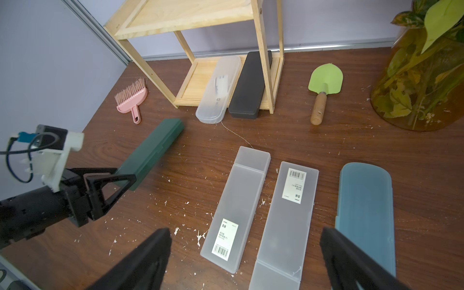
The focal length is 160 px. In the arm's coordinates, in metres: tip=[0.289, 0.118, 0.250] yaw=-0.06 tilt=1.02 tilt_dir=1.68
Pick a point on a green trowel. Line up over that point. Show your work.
Green trowel: pixel (326, 81)
Where the gripper would land: (274, 246)
Offset right in the picture ≈ 0.160 m
Offset up in the picture ≈ 0.332 m
Picture right, in the arm's axes = (cos(yaw), sin(yaw)) = (cos(-0.06), sin(-0.06)) = (0.998, -0.060)
Picture up, in the arm's axes = (-sin(yaw), cos(yaw)) = (0.060, 0.998)
Move = offset right · picture right + offset up · picture up = 0.160 · (0.998, -0.060) + 0.332 · (0.060, 0.998) = (0.180, 0.322) m
Goal = tip + move = (0.289, 0.118) + (0.180, 0.322) = (0.469, 0.440) m
Distance to move = √(0.180² + 0.322²) = 0.369 m
Already lined up (within 0.02 m)? 0.369 ≥ 0.02, so no
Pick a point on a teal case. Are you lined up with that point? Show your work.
Teal case: pixel (365, 221)
Where the gripper would land: (274, 246)
Offset right in the picture ≈ 0.145 m
Offset up in the picture ≈ 0.034 m
Picture right, in the arm's axes = (cos(yaw), sin(yaw)) = (cos(-0.06), sin(-0.06)) = (0.998, -0.060)
Picture up, in the arm's axes = (-sin(yaw), cos(yaw)) = (0.060, 0.998)
Move = offset right · picture right + offset up · picture up = 0.145 · (0.998, -0.060) + 0.034 · (0.060, 0.998) = (0.147, 0.025) m
Goal = tip + move = (0.289, 0.118) + (0.147, 0.025) = (0.436, 0.143) m
Distance to move = √(0.147² + 0.025²) = 0.149 m
Lined up (within 0.02 m)? 0.149 ≥ 0.02, so no
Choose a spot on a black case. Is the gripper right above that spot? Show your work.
Black case: pixel (245, 102)
Where the gripper would land: (274, 246)
Offset right in the picture ≈ -0.037 m
Offset up in the picture ≈ 0.283 m
Picture right, in the arm's axes = (cos(yaw), sin(yaw)) = (cos(-0.06), sin(-0.06)) = (0.998, -0.060)
Picture up, in the arm's axes = (-sin(yaw), cos(yaw)) = (0.060, 0.998)
Move = offset right · picture right + offset up · picture up = -0.037 · (0.998, -0.060) + 0.283 · (0.060, 0.998) = (-0.020, 0.285) m
Goal = tip + move = (0.289, 0.118) + (-0.020, 0.285) = (0.269, 0.403) m
Distance to move = √((-0.020)² + 0.285²) = 0.286 m
Lined up (within 0.02 m)? 0.286 ≥ 0.02, so no
